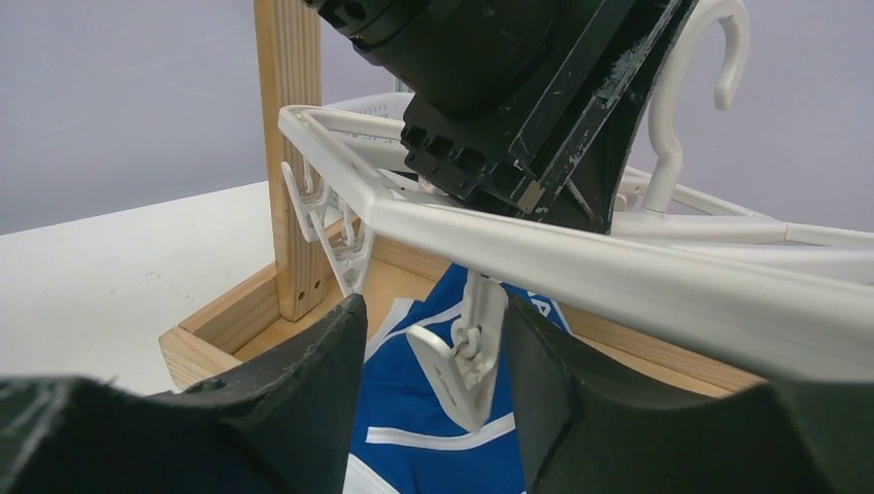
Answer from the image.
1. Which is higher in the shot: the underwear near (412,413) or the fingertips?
the fingertips
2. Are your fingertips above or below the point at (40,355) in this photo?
above
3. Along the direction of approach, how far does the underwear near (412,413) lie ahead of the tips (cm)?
0.7 cm
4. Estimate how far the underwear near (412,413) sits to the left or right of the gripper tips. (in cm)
1.2 cm left
